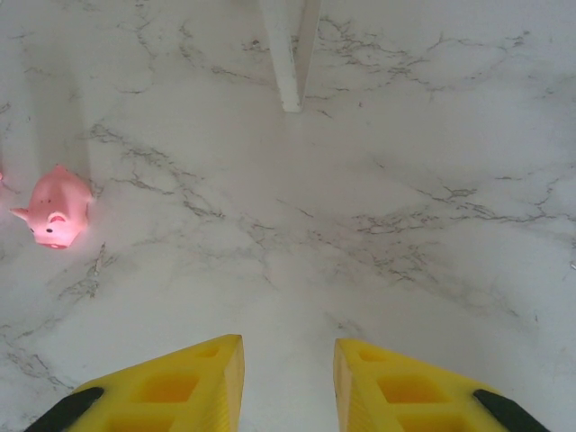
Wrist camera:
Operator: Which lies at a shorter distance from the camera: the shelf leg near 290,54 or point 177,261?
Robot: The nearer one is the shelf leg near 290,54.
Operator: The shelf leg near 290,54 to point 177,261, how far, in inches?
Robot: Best guess: 5.3 in.
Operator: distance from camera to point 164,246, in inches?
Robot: Somewhere near 8.6 in.
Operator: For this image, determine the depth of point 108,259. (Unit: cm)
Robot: About 21.9 cm.
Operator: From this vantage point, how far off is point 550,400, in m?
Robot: Approximately 0.168 m.
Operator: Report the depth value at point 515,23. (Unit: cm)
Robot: Its depth is about 23.7 cm.
